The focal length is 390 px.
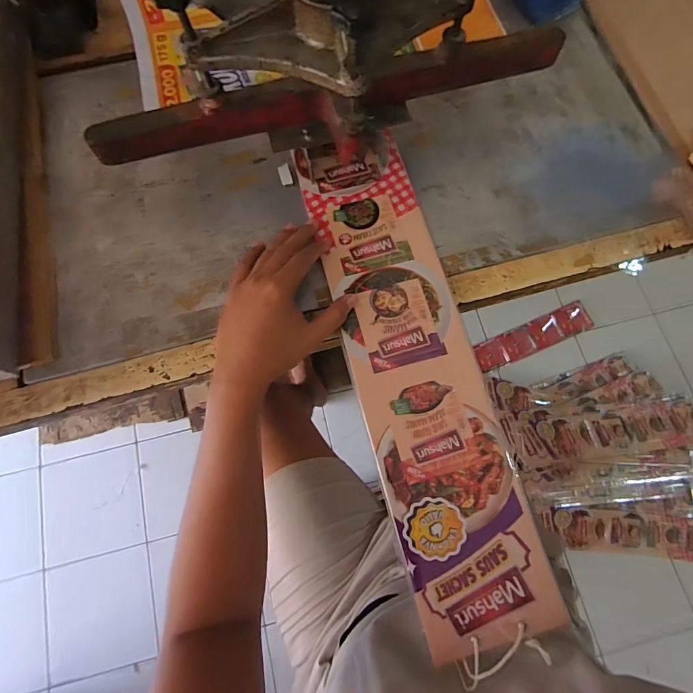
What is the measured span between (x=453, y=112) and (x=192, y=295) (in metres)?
0.380

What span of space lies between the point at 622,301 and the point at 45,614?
2.184 metres

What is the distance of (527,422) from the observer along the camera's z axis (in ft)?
3.733

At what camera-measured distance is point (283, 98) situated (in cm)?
37.6

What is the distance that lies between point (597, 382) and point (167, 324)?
134.4 cm

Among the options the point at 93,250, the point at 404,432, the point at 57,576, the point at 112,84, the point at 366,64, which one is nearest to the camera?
the point at 366,64

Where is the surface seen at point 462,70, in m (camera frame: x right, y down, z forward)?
(0.119, -0.283, 0.397)

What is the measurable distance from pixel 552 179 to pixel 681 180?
0.496ft

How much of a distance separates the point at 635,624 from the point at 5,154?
1.753m

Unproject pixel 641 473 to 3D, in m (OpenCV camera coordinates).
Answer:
(0.876, 0.375, 1.139)

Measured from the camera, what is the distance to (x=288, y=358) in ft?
1.212

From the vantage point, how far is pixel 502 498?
0.357 meters

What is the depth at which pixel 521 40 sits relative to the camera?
1.322 ft

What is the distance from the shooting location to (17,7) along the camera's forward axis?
496mm

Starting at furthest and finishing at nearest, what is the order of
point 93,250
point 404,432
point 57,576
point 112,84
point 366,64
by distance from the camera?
point 57,576
point 112,84
point 93,250
point 404,432
point 366,64

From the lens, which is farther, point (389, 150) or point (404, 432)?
point (389, 150)

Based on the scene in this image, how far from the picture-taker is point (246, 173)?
0.453 meters

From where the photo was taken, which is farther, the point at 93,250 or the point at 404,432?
the point at 93,250

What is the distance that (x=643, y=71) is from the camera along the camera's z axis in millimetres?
490

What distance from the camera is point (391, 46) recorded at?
32.6 cm

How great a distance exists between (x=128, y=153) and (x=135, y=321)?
0.551 ft

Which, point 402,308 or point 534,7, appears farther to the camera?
point 534,7

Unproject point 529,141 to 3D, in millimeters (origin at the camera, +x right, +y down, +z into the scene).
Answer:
(219, -245, 464)
